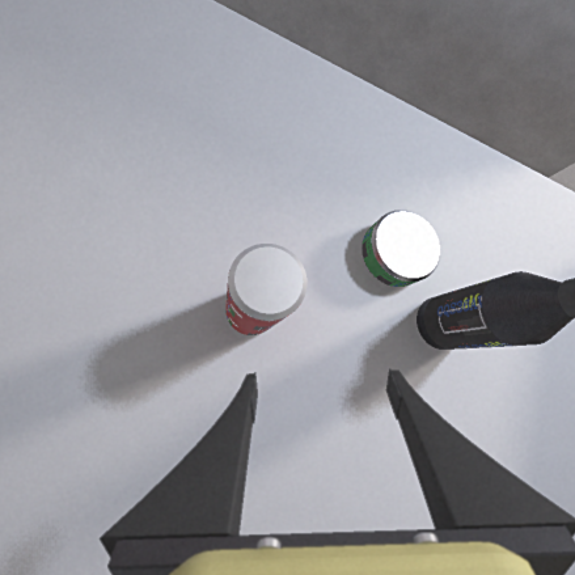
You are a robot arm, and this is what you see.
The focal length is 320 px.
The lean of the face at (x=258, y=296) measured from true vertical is 90°.
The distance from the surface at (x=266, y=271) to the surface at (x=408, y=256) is 8.0 inches.
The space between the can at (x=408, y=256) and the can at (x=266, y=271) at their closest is 4.5 inches.
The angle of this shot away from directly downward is 17°.
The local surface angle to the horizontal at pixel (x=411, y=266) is 0°.
